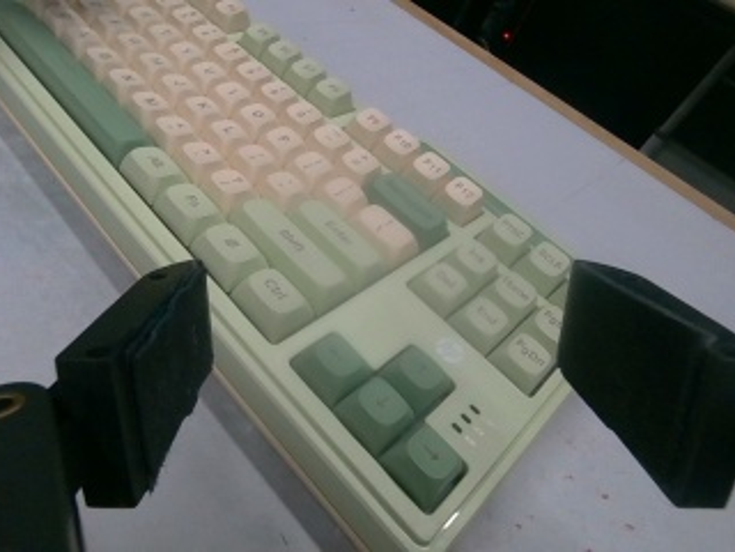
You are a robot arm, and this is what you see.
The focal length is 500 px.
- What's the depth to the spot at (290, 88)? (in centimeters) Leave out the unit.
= 25.0
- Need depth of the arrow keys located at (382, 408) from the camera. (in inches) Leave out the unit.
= 5.6
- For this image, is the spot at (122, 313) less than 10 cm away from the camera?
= Yes.
